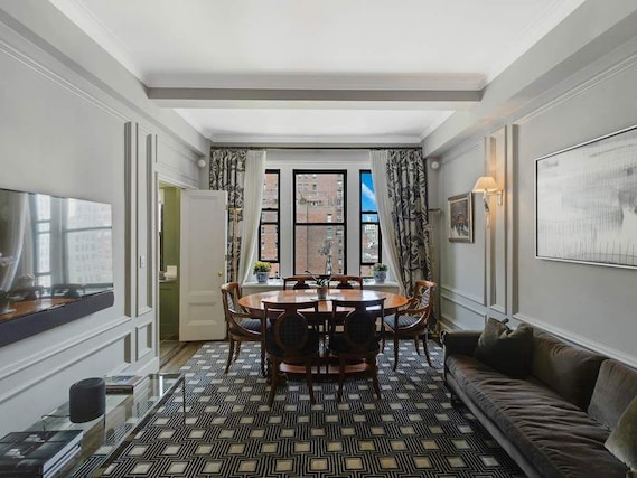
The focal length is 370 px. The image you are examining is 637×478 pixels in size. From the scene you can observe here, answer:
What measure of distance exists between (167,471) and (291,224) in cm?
390

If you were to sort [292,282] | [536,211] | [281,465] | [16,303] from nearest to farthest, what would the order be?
[16,303]
[281,465]
[536,211]
[292,282]

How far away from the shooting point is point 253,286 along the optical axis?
5.46 meters

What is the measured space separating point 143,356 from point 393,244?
3.54 m

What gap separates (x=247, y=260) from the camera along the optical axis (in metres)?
5.46

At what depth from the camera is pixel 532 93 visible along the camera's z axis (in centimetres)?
297

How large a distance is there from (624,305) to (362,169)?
4.02 m

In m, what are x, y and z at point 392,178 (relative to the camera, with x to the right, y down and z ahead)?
(1.11, -0.90, 5.51)

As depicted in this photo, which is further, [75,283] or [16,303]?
[75,283]

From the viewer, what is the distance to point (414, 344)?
4.81m

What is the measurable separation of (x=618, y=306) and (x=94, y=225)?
3591 mm

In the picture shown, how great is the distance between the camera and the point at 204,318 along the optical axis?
16.4ft

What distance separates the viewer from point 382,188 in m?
5.52

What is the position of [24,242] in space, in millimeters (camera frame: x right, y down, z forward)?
(-1612, 18, 2037)

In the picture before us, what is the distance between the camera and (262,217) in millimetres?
5843

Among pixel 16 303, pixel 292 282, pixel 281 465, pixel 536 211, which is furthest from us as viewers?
pixel 292 282

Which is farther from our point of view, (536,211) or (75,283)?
(536,211)

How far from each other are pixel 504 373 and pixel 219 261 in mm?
3618

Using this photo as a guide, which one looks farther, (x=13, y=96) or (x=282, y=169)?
(x=282, y=169)

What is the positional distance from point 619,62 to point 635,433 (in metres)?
2.09

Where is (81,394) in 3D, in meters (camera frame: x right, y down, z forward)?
(-1.37, 0.90, 2.14)

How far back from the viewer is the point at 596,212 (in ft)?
7.97

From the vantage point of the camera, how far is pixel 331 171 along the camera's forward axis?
585 cm
